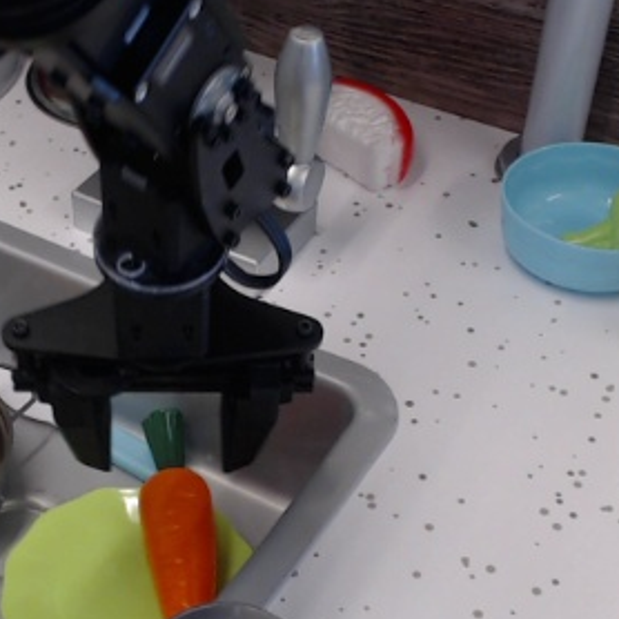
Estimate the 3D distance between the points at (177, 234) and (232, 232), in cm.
1.7
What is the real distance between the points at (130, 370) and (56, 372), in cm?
2.4
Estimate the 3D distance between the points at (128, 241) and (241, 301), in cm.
6.4
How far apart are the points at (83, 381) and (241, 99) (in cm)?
13.5
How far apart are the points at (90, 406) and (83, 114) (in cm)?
11.3
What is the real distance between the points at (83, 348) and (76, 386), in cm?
1.6
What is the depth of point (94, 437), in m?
0.462
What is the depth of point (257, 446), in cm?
46.8
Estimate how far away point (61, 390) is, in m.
0.439
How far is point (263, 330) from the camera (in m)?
0.436
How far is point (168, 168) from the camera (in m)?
0.366
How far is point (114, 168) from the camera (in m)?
0.367
